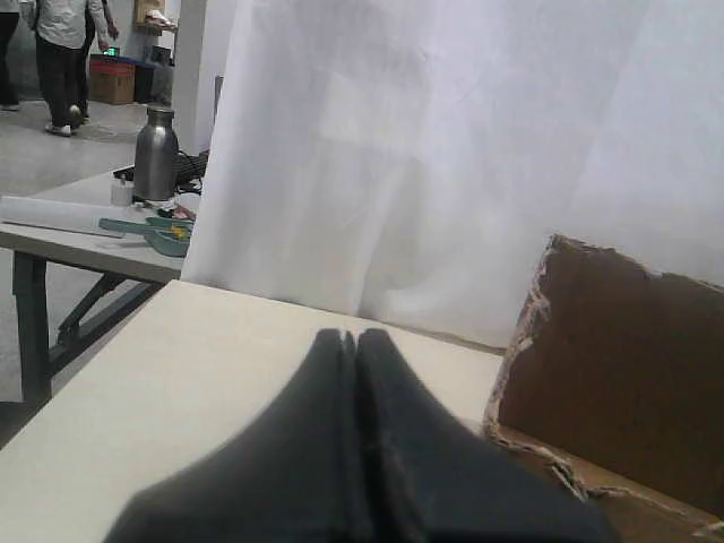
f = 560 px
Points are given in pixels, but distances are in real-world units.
- Now find how far pixel (319, 222) is from pixel (179, 227). Answer in a sentence.
- It comes to 0.261m.
- What depth would a depth sensor at the camera report for pixel (146, 167)? Answer in a sentence.
- The depth is 0.932m.
- How far is pixel (326, 200) located from pixel (481, 339)? Tell me briefly.
- 0.270m
- Answer this for the image: pixel (481, 339) closer to the camera than pixel (299, 447)? Answer yes or no.
- No
- Which sits closer to the camera, pixel (326, 200) or pixel (179, 227), in this frame? Answer in a sentence.
- Pixel (326, 200) is closer.
- Estimate depth: pixel (319, 222). Answer in a sentence.
- I'd say 0.680m.
